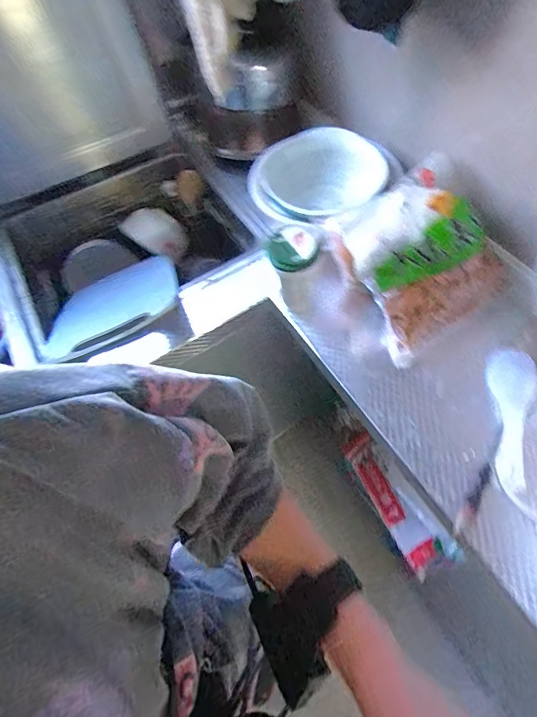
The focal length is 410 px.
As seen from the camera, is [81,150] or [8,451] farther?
[81,150]

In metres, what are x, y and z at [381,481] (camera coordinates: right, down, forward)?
(0.289, 0.291, 1.053)

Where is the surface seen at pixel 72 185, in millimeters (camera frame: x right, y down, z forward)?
(-442, -408, 970)

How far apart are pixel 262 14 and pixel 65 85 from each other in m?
0.48

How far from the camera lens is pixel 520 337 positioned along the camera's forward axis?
2.033 ft

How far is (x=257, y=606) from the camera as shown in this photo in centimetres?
36.7

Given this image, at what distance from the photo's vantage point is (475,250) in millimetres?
578

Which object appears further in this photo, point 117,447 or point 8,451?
point 117,447

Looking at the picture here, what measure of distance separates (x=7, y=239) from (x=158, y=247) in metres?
0.34

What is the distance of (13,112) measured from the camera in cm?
86.5

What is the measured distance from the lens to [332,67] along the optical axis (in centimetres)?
72.9

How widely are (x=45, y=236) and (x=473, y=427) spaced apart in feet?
3.32

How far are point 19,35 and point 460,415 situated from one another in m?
1.04

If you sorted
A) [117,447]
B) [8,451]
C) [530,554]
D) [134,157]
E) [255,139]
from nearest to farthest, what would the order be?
[8,451]
[117,447]
[530,554]
[255,139]
[134,157]

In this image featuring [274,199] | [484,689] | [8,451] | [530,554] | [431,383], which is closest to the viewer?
[8,451]

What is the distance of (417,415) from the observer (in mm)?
615

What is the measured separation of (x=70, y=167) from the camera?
0.95 meters

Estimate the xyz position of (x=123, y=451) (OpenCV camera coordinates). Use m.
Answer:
(-0.065, 0.040, 0.215)

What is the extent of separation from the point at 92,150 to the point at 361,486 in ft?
3.38

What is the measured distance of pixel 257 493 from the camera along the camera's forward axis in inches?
13.39

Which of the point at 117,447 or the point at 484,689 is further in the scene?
the point at 484,689

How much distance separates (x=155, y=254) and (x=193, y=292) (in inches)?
10.64

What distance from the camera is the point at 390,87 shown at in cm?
70.8
